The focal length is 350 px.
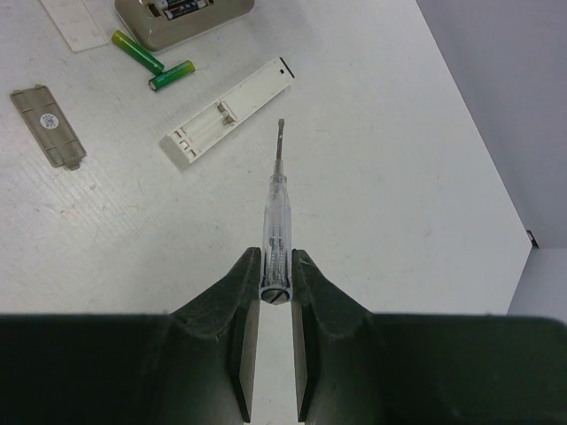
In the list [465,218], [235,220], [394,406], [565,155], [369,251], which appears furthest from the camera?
[565,155]

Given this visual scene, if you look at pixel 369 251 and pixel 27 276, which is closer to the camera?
pixel 27 276

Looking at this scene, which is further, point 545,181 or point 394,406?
point 545,181

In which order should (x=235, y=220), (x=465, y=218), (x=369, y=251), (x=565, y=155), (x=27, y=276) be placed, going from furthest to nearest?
(x=565, y=155), (x=465, y=218), (x=369, y=251), (x=235, y=220), (x=27, y=276)

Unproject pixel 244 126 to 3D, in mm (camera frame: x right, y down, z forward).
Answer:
(-36, -82, 337)

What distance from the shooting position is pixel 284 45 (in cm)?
37.9

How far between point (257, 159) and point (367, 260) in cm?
17.8

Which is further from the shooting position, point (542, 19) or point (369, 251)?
point (542, 19)

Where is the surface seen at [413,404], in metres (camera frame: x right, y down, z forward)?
(0.011, 0.016, 0.029)

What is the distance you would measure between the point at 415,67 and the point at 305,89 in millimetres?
232

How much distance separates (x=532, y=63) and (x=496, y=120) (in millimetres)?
109

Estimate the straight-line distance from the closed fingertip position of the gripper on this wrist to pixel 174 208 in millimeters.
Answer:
165

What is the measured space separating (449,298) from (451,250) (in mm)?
70

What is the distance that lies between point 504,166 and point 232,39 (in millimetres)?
577

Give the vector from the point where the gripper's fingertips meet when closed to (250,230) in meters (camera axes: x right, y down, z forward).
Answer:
(-0.026, -0.001, 0.177)

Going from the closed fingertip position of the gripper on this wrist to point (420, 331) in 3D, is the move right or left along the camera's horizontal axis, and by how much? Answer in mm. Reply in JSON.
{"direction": "right", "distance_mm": 16}

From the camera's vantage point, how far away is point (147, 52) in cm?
28.3

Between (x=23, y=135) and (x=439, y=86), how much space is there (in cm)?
54.9

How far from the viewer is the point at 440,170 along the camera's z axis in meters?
0.519

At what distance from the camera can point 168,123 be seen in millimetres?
295

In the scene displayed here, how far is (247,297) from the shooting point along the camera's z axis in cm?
9.0

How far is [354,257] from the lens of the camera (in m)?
0.397

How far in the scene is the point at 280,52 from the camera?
374 millimetres

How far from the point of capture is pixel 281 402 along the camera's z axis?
321mm

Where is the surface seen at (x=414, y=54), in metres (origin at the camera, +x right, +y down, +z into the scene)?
(0.199, -0.235, 0.518)

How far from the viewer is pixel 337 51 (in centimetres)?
42.5

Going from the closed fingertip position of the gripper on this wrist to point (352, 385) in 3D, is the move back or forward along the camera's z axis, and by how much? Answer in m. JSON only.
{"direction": "back", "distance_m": 0.106}
